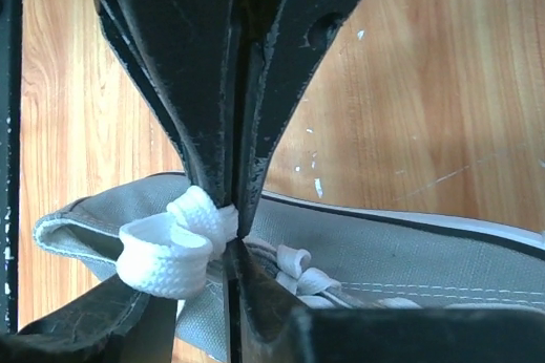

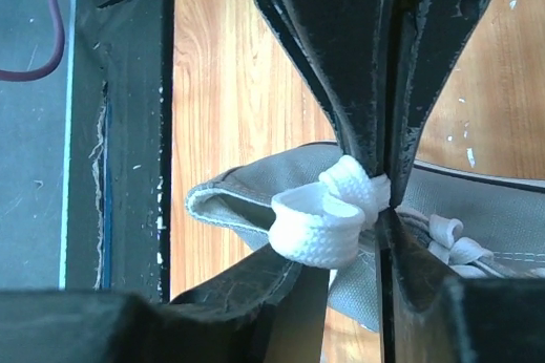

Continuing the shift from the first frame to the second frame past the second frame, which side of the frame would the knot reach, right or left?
right
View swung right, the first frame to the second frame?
no
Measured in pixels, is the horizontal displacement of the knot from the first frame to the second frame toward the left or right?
right
